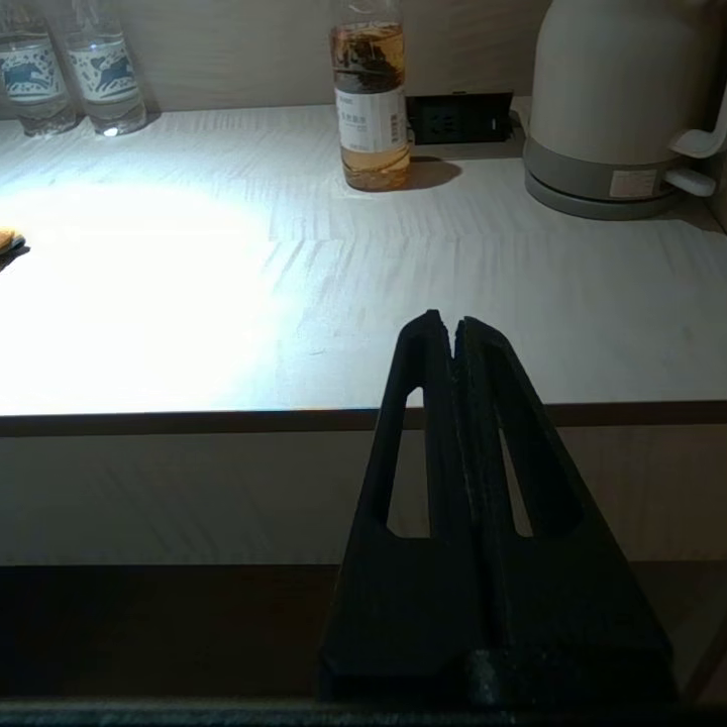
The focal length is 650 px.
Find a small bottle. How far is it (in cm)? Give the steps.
Position in the image: (95, 41)
Opposite edges: (75, 73), (130, 55)
Apparent span = sqrt((130 - 75)^2 + (73 - 55)^2) = 58 px
Actual span ≈ 6.1 cm
Distance from the camera = focal length * actual span / apparent span = 650 * 6.1 / 58 = 68.4 cm
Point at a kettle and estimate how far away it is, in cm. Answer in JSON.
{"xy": [629, 52], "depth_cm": 46.3}
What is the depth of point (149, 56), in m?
0.747
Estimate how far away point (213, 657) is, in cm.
107.6
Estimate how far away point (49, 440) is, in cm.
40.8
